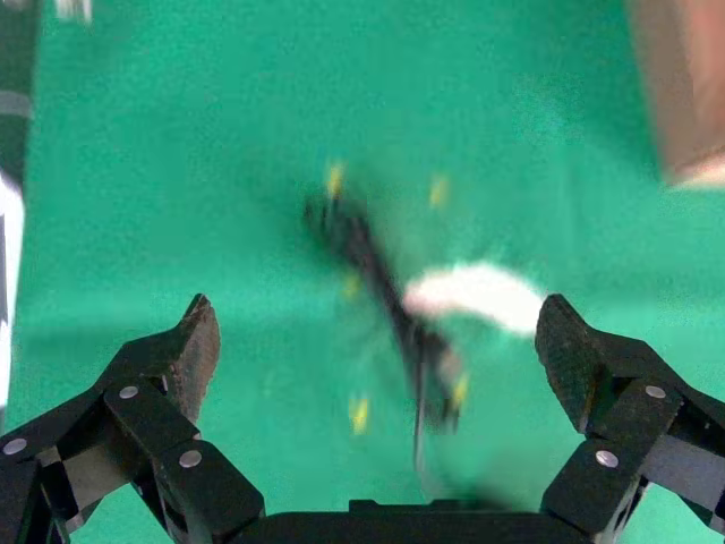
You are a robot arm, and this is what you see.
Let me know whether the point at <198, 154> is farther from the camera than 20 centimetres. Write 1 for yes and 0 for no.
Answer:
1
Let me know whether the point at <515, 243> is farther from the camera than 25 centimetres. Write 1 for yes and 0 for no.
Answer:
1
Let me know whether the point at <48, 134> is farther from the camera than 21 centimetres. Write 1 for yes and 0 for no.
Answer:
1
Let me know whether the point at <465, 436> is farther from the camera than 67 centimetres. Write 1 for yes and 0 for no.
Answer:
0
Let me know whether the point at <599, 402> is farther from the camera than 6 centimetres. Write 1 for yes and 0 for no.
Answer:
1
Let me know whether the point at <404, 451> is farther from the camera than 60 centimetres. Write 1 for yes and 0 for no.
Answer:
0
